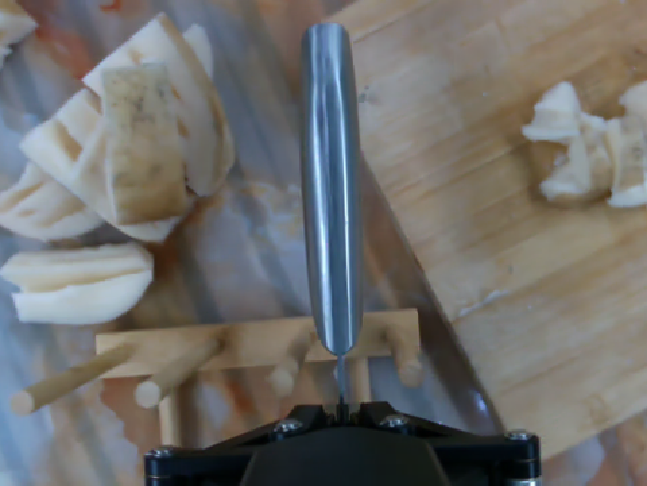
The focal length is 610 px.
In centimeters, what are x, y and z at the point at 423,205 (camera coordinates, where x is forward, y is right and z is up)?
(29.2, 4.8, 1.8)

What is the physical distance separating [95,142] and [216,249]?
8.0 cm

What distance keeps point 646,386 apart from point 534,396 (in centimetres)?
5.3

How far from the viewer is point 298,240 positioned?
31.2cm

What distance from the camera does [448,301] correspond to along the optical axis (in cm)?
29.1

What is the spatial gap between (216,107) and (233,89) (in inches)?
1.11

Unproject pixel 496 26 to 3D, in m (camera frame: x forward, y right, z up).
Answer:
(0.291, 0.083, 0.103)

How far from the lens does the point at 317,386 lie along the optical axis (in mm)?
308

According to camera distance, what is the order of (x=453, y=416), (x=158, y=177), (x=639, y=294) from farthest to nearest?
1. (x=453, y=416)
2. (x=639, y=294)
3. (x=158, y=177)

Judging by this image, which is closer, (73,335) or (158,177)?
(158,177)

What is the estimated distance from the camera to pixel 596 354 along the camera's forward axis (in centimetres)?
28.6

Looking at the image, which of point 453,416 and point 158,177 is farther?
point 453,416

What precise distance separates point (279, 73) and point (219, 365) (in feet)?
0.490

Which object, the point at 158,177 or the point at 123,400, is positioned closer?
the point at 158,177

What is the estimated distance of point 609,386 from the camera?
286 millimetres

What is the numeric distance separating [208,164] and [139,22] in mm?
91

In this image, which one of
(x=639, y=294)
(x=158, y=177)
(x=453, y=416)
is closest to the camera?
(x=158, y=177)

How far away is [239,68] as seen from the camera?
1.034ft

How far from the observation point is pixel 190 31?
0.301 m

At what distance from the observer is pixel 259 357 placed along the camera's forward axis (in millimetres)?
298

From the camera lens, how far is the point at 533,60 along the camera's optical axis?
289 millimetres

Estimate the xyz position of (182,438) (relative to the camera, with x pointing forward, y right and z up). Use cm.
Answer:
(31.2, -7.1, -9.9)

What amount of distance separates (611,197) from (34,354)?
29.4 centimetres
